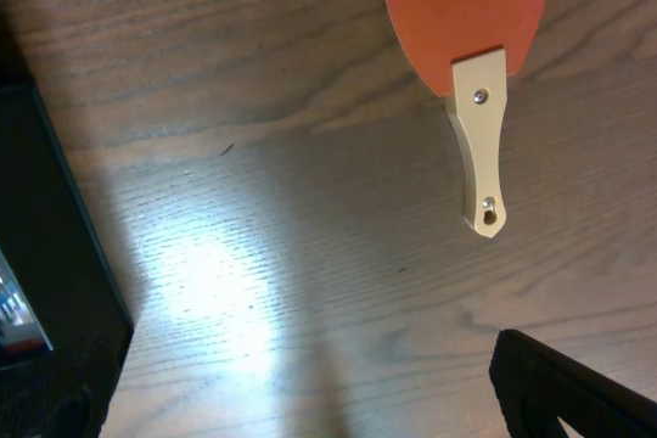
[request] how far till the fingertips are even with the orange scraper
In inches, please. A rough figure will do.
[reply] 7 inches
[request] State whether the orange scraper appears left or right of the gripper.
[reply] right
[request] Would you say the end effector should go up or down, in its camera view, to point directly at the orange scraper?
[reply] up
